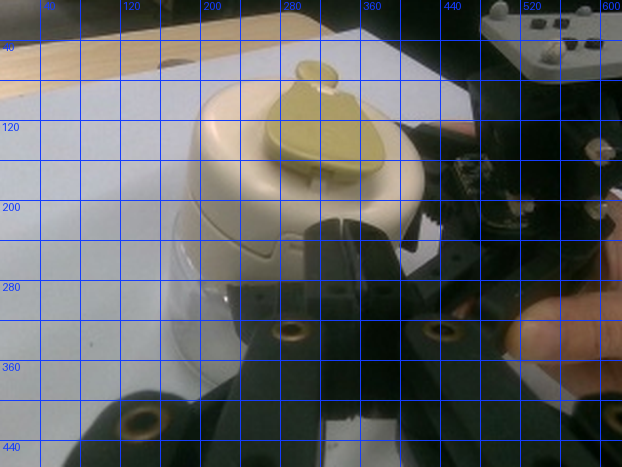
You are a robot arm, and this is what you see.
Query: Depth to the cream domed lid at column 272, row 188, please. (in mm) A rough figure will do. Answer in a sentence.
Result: The distance from the camera to the cream domed lid at column 272, row 188 comes out to 124 millimeters.
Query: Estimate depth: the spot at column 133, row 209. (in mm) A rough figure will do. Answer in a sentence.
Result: The depth of the spot at column 133, row 209 is 255 millimeters.
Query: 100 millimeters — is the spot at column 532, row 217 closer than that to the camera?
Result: No
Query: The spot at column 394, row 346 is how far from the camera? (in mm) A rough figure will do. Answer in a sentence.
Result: The z-distance from the camera to the spot at column 394, row 346 is 80 millimeters.
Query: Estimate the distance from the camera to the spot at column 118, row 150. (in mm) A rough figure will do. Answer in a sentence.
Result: In this image, the depth of the spot at column 118, row 150 is roughly 286 millimeters.
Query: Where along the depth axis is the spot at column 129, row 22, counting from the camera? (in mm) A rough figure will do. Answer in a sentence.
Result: The spot at column 129, row 22 has a depth from the camera of 1725 millimeters.
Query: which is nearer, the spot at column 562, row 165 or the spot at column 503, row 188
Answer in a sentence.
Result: Of the two, the spot at column 562, row 165 and the spot at column 503, row 188, the one nearest the camera is the spot at column 562, row 165.
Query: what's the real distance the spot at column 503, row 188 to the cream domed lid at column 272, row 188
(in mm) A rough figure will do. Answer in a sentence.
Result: Taking depth into account, the spot at column 503, row 188 and the cream domed lid at column 272, row 188 are 80 millimeters apart.
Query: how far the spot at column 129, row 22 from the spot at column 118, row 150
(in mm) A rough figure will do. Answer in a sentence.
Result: The direct distance between the spot at column 129, row 22 and the spot at column 118, row 150 works out to 1730 millimeters.
